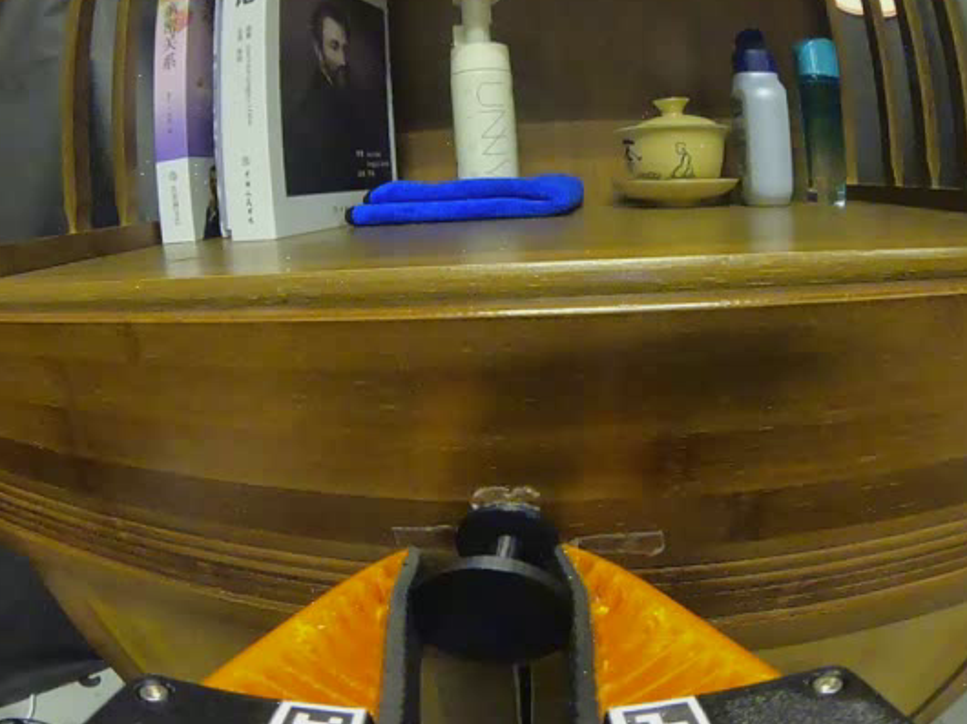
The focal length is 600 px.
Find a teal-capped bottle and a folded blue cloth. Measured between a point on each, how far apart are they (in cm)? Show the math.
Teal-capped bottle: pixel (820, 115), depth: about 37.9 cm
Folded blue cloth: pixel (467, 199), depth: about 37.6 cm
Gap in the image plane: about 27.7 cm
Depth gap = 37.9 - 37.6 = 0.3 cm
Straight-line distance = sqrt(gap in the image plane^2 + depth gap^2) = sqrt(27.7^2 + 0.3^2) = 27.7 cm
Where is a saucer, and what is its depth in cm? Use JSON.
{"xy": [677, 192], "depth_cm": 38.1}
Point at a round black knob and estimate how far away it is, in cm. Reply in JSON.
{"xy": [489, 599], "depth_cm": 12.5}
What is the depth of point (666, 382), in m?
0.154
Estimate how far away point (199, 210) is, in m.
0.386
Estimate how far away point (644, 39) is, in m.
0.477
